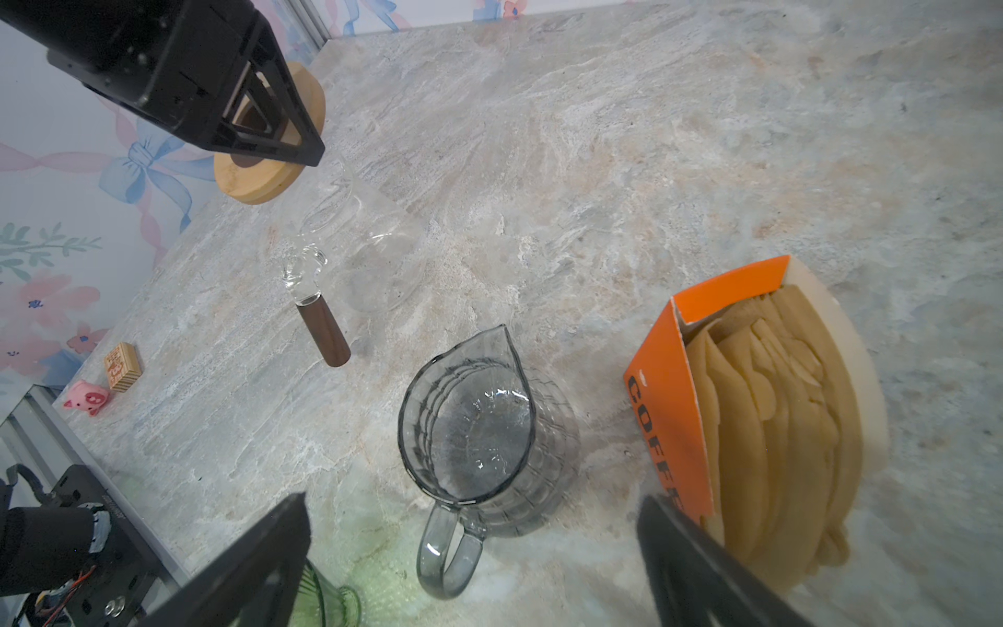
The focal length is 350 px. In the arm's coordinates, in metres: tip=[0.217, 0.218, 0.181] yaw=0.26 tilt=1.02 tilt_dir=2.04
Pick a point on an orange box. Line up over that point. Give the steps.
Orange box: at (668, 413)
Spot straight below the gripper: (545, 519)
Gap right in the image: about 0.074 m
Gap up in the image: about 0.044 m
Image right, in the arm's axes = (cos(yaw), sin(yaw)) = (cos(0.26), sin(0.26)) = (0.966, 0.257)
Image up, in the arm's axes = (-sin(yaw), cos(yaw)) = (-0.257, 0.966)
Move = gap right * image right + gap up * image up = 0.074 * (0.966, 0.257) + 0.044 * (-0.257, 0.966) = (0.060, 0.062) m
Goal = tip + move = (0.217, 0.218) + (0.060, 0.062) = (0.277, 0.280) m
Length of the move = sqrt(0.060^2 + 0.062^2) = 0.086 m
Lined up already (within 0.02 m)? 0.086 >= 0.02, so no
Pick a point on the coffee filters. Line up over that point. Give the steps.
Coffee filters: at (771, 413)
Spot straight below the gripper: (545, 519)
Gap right in the image: about 0.107 m
Gap up in the image: about 0.036 m
Image right, in the arm's axes = (cos(yaw), sin(yaw)) = (cos(0.26), sin(0.26)) = (0.966, 0.257)
Image up, in the arm's axes = (-sin(yaw), cos(yaw)) = (-0.257, 0.966)
Move = gap right * image right + gap up * image up = 0.107 * (0.966, 0.257) + 0.036 * (-0.257, 0.966) = (0.094, 0.062) m
Goal = tip + move = (0.217, 0.218) + (0.094, 0.062) = (0.311, 0.280) m
Length of the move = sqrt(0.094^2 + 0.062^2) = 0.113 m
Lined up already (within 0.02 m)? 0.113 >= 0.02, so no
